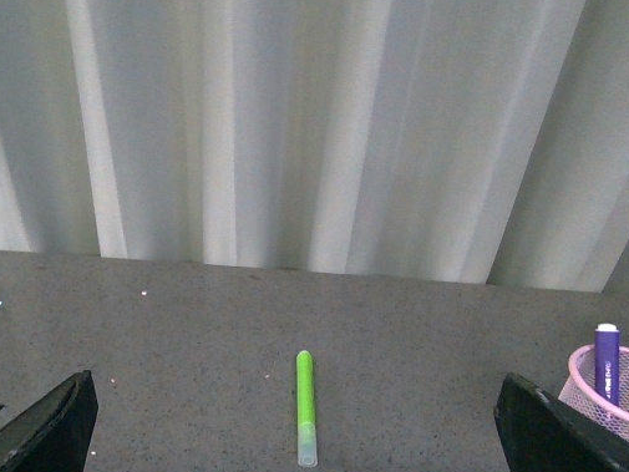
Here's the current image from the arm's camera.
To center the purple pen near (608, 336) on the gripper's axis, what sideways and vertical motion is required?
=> Right 0.274 m, down 0.155 m.
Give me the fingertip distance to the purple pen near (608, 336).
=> Roughly 0.394 m.
